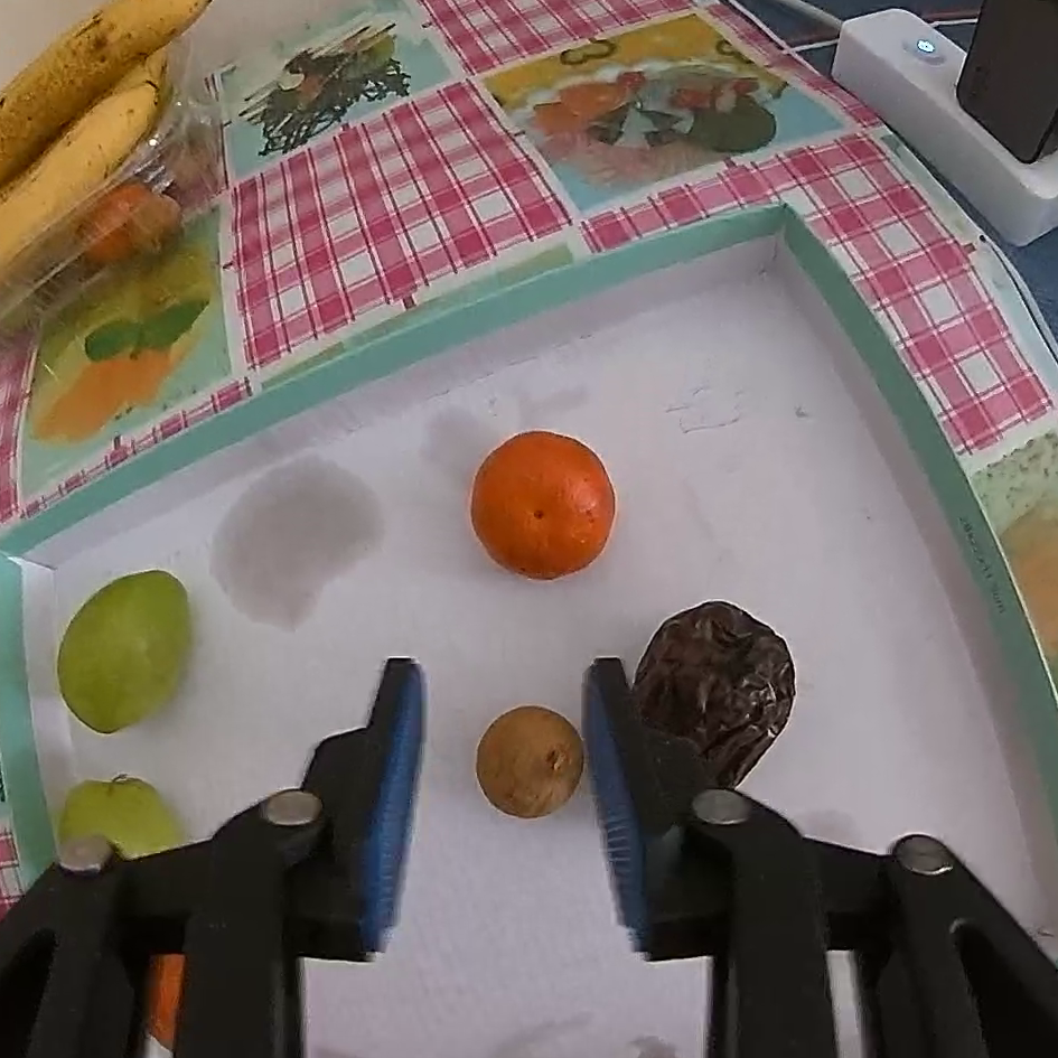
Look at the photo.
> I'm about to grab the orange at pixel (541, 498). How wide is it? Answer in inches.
1.3 in.
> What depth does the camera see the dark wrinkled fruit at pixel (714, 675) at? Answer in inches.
5.2 in.
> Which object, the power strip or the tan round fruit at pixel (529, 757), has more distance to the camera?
The power strip.
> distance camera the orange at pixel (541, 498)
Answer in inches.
6.1 in.
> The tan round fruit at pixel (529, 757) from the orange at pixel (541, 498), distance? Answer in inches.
2.3 in.
